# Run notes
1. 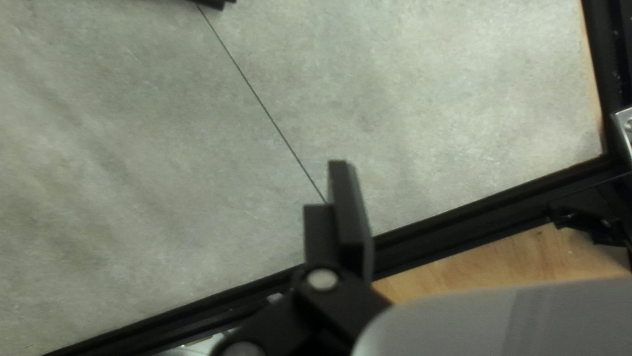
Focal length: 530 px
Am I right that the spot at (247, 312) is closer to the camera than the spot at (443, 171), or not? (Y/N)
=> N.
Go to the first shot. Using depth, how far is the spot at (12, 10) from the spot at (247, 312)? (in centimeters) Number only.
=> 23.0
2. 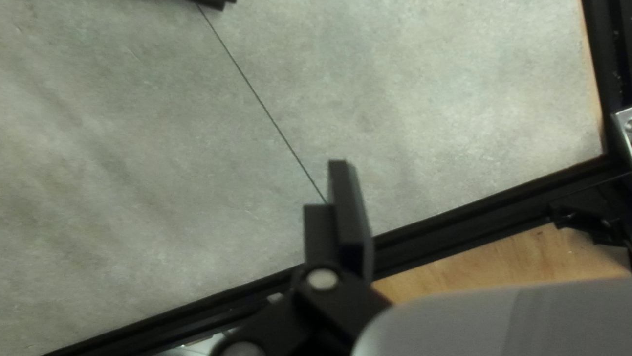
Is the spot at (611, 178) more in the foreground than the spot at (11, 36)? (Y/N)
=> N.
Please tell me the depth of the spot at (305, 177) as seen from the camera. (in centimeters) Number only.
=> 30.9
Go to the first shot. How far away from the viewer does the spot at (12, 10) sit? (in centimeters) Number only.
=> 24.3
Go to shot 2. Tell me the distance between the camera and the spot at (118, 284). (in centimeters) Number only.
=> 36.3
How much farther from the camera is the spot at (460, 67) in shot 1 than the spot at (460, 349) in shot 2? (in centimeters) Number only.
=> 19.4
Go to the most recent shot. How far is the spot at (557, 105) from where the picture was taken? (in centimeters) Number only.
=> 28.4
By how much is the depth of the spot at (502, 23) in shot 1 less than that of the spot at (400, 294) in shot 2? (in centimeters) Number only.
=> 12.5
